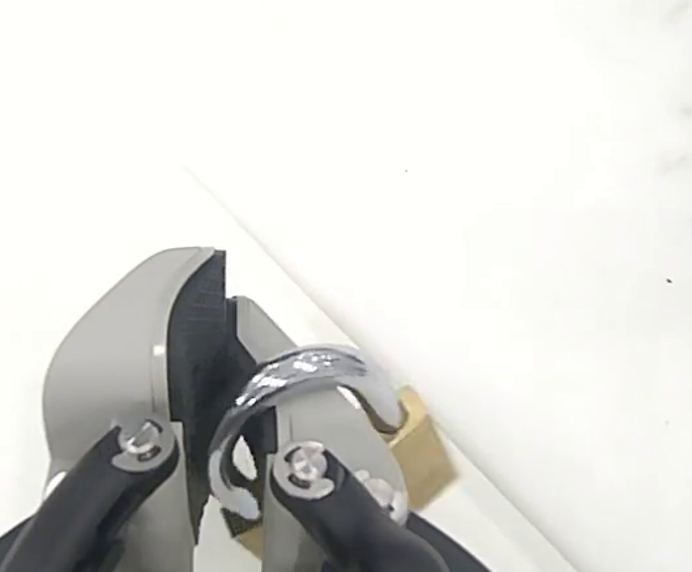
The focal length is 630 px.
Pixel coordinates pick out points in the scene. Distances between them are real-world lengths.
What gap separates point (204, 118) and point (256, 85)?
20 mm

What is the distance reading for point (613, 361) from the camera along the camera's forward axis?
179 mm

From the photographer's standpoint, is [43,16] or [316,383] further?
[43,16]

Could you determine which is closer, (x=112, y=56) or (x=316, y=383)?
(x=316, y=383)

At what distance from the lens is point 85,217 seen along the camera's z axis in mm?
176

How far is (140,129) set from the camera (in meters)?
0.188

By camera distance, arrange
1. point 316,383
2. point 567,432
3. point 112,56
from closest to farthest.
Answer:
1. point 316,383
2. point 567,432
3. point 112,56

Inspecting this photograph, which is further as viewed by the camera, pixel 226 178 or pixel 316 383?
pixel 226 178

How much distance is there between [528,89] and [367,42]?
5.2cm

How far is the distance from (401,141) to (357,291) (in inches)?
1.97

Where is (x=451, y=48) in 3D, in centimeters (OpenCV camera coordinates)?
(3.3, -7.5, 20.8)

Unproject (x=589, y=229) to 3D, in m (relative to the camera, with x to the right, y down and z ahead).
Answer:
(0.068, -0.016, 0.190)

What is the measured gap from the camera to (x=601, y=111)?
205 millimetres

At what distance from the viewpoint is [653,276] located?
0.616 ft

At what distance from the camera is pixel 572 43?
0.213m

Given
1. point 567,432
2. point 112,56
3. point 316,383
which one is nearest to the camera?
point 316,383

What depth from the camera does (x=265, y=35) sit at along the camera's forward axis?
20.4 cm

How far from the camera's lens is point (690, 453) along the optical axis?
0.568 feet

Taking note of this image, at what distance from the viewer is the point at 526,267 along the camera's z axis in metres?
0.184

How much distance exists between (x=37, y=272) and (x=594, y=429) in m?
0.158

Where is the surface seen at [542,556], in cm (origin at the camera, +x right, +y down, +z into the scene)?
(4.9, 6.8, 16.1)

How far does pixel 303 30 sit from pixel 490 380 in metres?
0.125

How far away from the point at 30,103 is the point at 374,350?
13.2 centimetres
